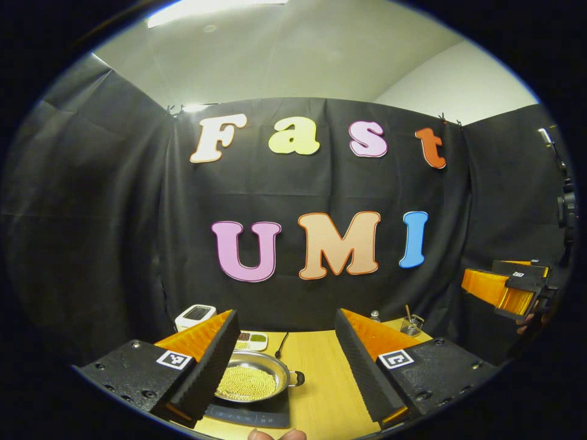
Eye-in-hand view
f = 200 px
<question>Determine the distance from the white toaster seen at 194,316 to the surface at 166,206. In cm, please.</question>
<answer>58.2 cm</answer>
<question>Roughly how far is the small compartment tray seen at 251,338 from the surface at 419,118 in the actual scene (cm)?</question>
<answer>154.6 cm</answer>
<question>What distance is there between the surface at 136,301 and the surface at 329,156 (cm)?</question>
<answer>113.4 cm</answer>
